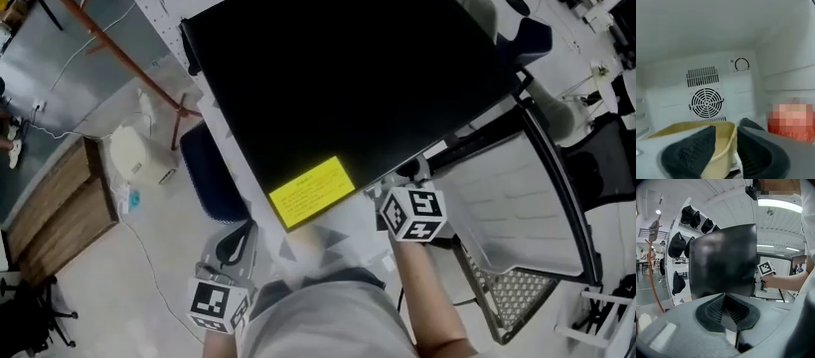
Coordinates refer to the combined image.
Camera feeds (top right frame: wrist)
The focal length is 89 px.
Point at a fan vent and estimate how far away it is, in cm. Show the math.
Pixel: (704, 101)
Opposite edges: (697, 115), (715, 90)
Apparent size = sqrt((715 - 697)**2 + (115 - 90)**2) = 31 px
Real size ~ 8.5 cm
Depth = focal length * real size / apparent size = 89 * 8.5 / 31 = 24.4 cm
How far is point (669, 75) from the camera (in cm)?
23.2
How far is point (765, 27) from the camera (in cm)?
16.1
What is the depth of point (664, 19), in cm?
10.0
